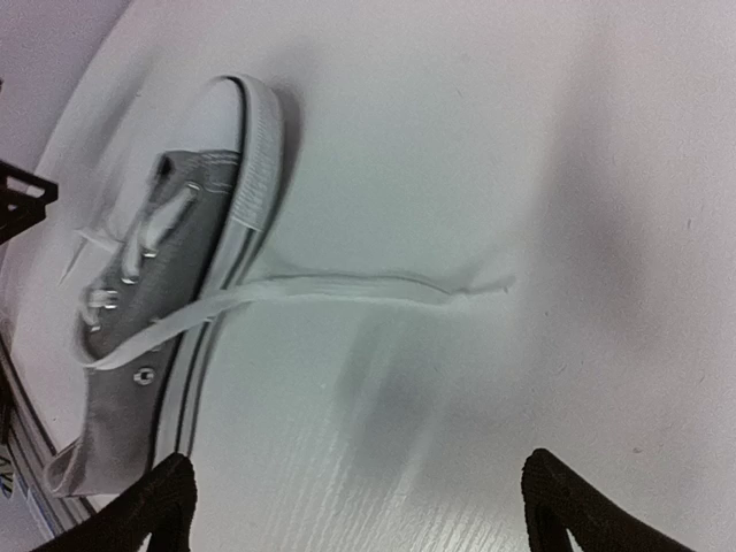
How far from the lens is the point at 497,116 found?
165 millimetres

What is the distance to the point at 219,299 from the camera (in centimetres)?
18.8

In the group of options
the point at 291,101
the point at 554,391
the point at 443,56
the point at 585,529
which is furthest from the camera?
the point at 291,101

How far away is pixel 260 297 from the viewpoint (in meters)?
0.198

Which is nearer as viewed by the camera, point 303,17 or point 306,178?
point 306,178

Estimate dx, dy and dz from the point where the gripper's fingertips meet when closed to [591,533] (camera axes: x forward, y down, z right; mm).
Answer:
(-36, 0, 44)

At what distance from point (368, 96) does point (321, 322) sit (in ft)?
0.402

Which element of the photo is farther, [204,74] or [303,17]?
[204,74]

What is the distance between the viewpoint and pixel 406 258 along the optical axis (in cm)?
17.0

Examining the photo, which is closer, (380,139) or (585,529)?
(585,529)

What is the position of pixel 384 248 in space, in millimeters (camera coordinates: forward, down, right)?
(175, -12, 11)

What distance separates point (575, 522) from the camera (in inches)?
2.53

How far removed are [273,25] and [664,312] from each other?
0.308 metres

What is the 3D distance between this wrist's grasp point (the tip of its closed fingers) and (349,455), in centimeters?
7.1

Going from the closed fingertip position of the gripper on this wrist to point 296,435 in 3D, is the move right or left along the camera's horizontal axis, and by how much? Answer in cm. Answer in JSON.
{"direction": "left", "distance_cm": 3.2}

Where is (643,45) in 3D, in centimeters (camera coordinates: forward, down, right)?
(13.9, -11.5, 14.1)

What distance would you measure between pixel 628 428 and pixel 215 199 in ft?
0.655

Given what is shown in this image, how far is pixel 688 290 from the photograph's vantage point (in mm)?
115

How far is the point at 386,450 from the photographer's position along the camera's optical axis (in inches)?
6.03

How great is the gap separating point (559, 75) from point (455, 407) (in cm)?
15.8

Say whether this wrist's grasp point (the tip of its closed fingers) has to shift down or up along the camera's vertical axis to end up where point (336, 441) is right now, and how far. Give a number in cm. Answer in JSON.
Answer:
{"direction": "down", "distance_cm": 2.1}

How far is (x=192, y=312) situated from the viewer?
174 millimetres

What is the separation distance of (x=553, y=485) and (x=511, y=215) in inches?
4.26

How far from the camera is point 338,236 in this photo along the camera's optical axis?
0.187 metres

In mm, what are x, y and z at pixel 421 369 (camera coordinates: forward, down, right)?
(155, 37, 25)

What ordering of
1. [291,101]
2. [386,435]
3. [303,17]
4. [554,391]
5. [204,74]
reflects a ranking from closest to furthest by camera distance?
1. [554,391]
2. [386,435]
3. [291,101]
4. [303,17]
5. [204,74]

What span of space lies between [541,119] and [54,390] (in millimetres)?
430
